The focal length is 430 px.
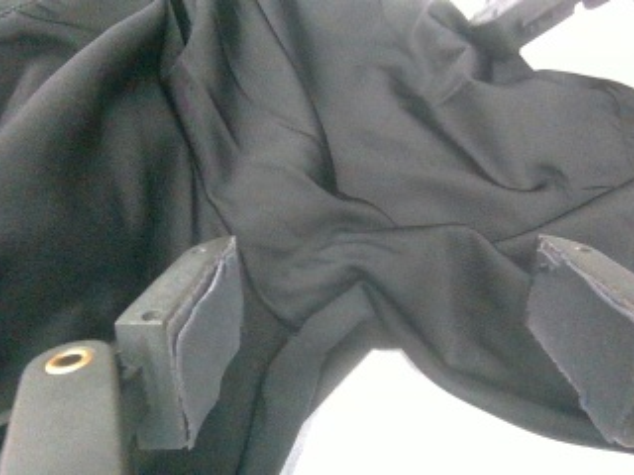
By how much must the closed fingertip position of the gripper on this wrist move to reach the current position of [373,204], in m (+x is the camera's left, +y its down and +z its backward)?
(-0.006, -0.021, -0.060)

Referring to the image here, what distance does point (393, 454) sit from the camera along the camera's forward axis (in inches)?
4.70

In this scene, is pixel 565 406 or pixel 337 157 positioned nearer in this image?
pixel 565 406

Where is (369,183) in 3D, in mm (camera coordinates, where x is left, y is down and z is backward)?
(-22, -23, -179)

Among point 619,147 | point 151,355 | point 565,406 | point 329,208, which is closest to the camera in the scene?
point 151,355

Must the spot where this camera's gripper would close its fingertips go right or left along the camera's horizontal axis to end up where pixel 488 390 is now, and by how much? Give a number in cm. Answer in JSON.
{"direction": "right", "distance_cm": 3.6}

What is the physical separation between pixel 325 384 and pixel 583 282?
7.7cm

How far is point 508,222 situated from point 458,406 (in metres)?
0.08

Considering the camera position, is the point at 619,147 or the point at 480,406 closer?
the point at 480,406

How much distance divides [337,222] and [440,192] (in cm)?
4.8

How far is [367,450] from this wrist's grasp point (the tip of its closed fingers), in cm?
5.3

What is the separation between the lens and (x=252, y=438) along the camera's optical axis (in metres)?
0.10

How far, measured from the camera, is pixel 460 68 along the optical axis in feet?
0.69

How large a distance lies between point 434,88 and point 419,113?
0.060ft

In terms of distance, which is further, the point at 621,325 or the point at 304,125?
the point at 304,125

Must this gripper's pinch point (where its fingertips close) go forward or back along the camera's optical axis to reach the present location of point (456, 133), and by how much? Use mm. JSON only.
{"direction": "forward", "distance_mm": 81}

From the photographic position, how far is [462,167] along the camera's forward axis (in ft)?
0.61

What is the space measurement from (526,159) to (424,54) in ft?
0.25

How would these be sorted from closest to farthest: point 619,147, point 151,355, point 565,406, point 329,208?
point 151,355 < point 565,406 < point 329,208 < point 619,147

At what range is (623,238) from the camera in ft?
0.57

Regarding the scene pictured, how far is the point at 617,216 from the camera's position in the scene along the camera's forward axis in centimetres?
17.9

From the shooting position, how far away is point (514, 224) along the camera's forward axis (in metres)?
0.18

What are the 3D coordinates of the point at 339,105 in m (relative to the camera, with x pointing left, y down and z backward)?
(-0.011, -0.060, -0.197)

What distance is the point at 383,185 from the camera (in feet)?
0.59

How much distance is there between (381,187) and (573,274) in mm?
103

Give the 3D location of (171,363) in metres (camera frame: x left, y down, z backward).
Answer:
(0.022, 0.019, -0.066)

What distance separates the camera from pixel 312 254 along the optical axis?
0.15 m
